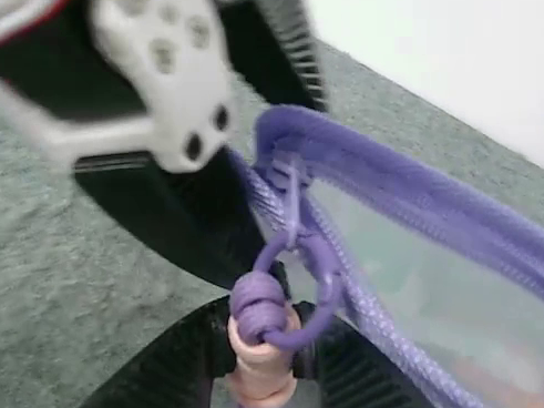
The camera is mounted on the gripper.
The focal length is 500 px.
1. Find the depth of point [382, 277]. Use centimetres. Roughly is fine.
36cm
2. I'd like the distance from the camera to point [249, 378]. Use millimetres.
107mm
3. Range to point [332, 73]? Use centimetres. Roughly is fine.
52cm
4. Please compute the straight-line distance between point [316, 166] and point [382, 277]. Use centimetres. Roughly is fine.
26cm
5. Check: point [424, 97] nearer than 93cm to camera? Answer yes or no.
Yes
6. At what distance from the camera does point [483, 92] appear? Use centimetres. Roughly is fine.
50cm
